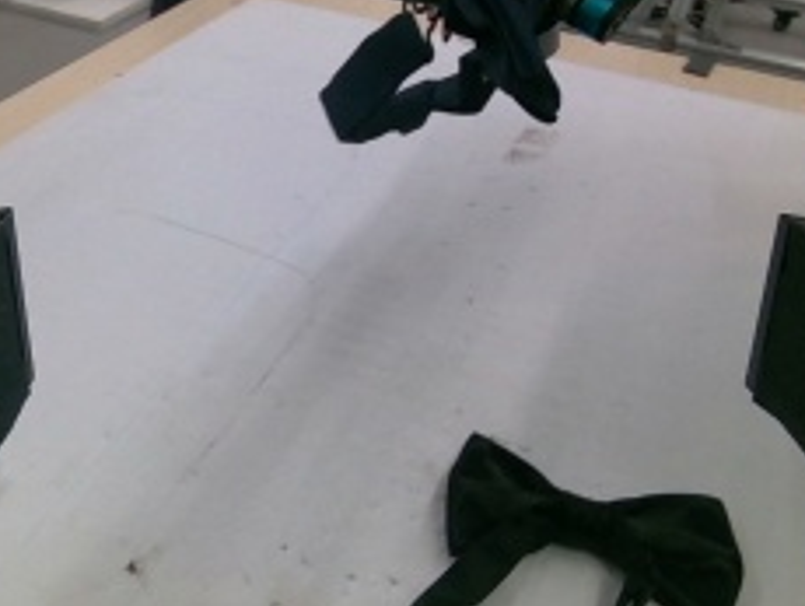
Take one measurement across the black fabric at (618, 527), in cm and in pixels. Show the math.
Actual size ~ 9.8 cm
Edges: (449, 527), (729, 527)
Apparent size = 729 - 449 = 280 px
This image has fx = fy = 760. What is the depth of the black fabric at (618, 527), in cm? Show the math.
Distance from the camera = focal length * actual size / apparent size = 760 * 9.8 / 280 = 26.6 cm
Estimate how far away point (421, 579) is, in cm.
25.8
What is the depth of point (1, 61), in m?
2.035
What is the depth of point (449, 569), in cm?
25.5
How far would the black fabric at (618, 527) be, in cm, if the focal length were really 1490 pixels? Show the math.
Distance from the camera = focal length * actual size / apparent size = 1490 * 9.8 / 280 = 52.2 cm
